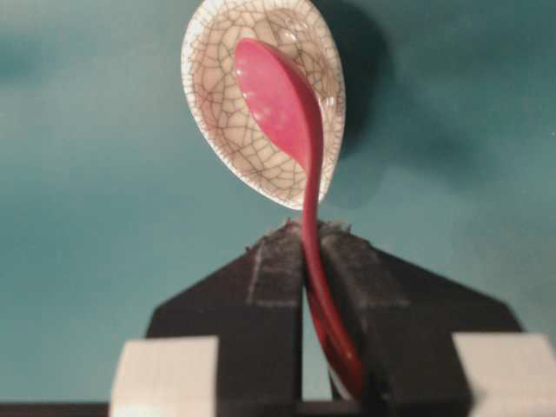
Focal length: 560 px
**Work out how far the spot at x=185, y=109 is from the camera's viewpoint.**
I'd say 257 millimetres.

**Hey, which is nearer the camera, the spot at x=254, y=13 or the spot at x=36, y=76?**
The spot at x=254, y=13.

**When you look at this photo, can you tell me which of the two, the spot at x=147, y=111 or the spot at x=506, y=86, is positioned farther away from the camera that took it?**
Farther: the spot at x=147, y=111

